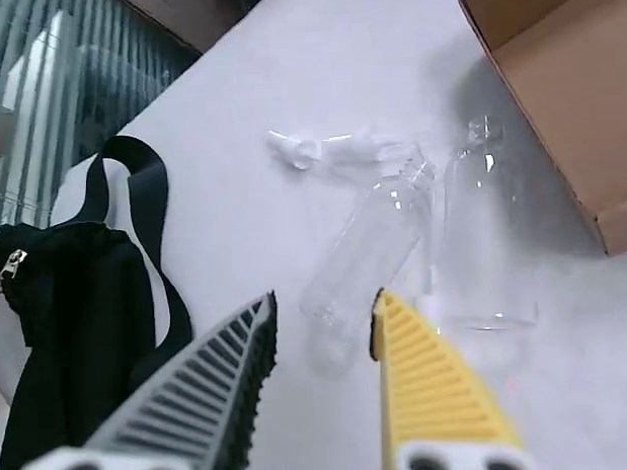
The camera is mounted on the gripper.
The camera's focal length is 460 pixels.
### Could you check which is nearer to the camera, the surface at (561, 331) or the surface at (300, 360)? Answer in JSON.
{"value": "surface at (561, 331)"}

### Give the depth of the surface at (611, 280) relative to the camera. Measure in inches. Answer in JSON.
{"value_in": 8.5}

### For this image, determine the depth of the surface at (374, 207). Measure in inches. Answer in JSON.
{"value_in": 12.5}

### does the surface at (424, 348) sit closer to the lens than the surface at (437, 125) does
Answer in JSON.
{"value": true}

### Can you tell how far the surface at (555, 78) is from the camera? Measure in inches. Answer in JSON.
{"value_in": 10.3}

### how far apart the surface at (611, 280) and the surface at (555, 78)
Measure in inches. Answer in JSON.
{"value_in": 4.7}

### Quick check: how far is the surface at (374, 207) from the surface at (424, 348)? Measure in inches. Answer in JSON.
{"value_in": 8.5}

